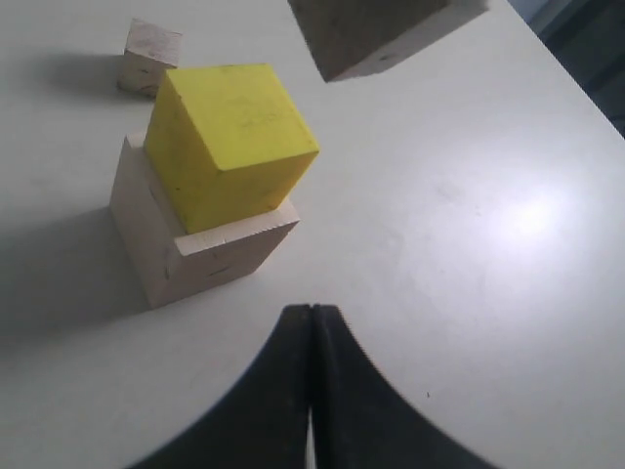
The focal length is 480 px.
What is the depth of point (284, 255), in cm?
37.2
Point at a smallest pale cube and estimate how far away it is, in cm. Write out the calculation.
Location: (152, 48)
Opposite edges: (142, 93), (158, 27)
Span in the image = √((158 − 142)² + (93 − 27)²) = 68 px
True span ≈ 5.2 cm
Depth = focal length × true span ÷ span in the image = 480 × 5.2 ÷ 68 = 36.7 cm
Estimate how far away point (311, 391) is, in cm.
10.1
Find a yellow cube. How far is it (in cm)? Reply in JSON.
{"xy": [230, 146], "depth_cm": 21.7}
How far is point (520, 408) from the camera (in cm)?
39.9
